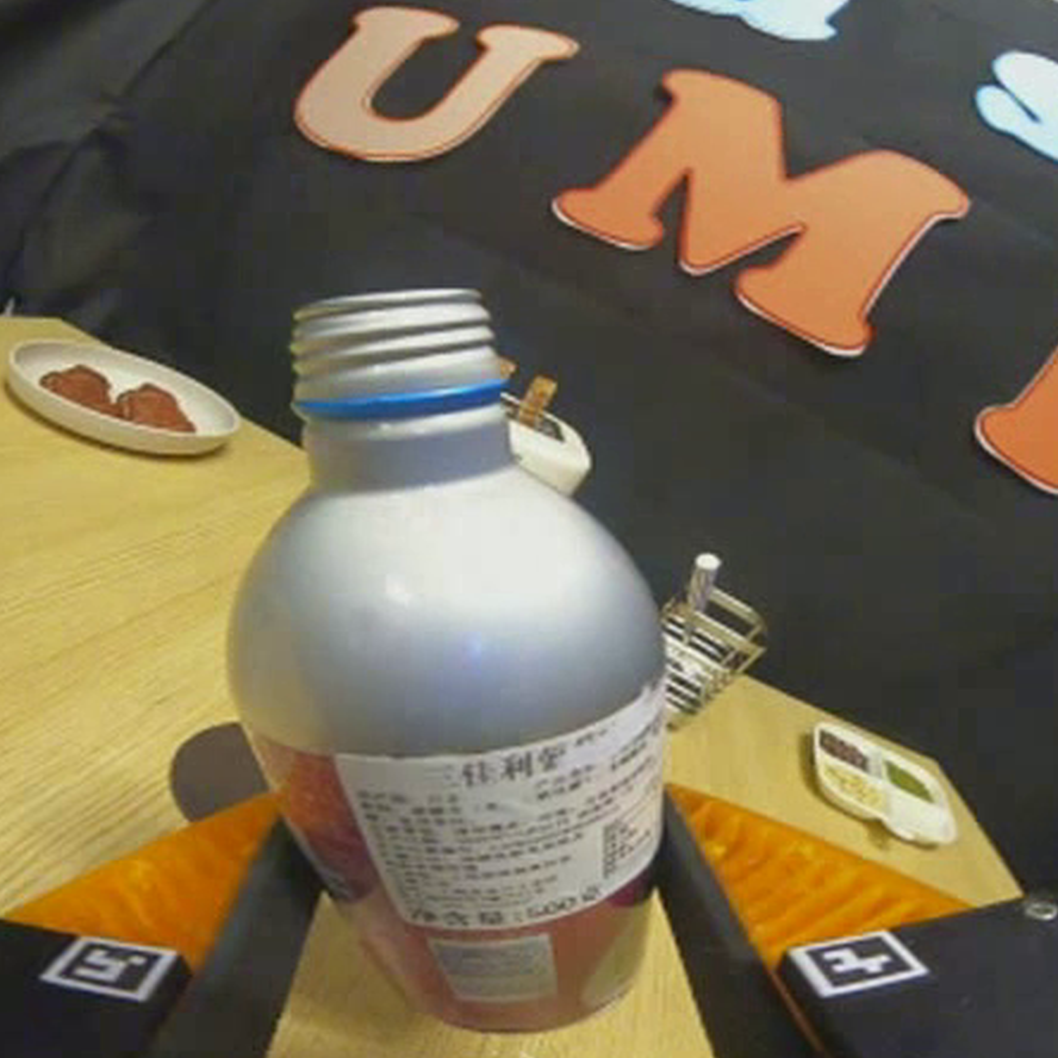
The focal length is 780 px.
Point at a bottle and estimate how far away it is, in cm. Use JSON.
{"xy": [449, 644], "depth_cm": 9.2}
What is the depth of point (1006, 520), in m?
0.73
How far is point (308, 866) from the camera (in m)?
0.13
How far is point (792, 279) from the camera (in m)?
0.73
